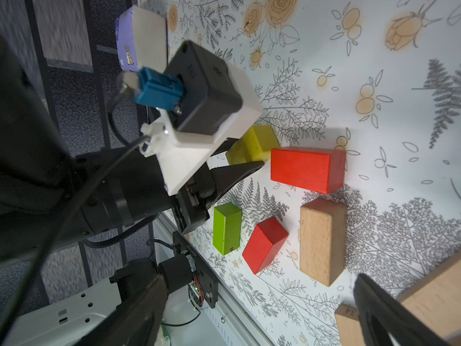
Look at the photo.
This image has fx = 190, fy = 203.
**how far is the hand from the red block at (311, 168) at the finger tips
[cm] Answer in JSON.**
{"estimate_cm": 8.9}

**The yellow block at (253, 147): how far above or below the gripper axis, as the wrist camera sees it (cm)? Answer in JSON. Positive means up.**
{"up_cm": 2.1}

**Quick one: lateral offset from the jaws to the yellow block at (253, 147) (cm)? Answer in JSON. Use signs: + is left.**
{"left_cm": 0.5}

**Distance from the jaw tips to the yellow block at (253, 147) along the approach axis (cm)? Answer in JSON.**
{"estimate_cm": 12.9}

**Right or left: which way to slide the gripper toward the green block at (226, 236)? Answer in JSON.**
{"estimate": "left"}

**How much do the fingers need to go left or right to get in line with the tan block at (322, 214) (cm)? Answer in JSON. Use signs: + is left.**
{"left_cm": -5.0}

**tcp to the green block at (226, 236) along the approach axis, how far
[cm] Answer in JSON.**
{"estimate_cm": 14.3}

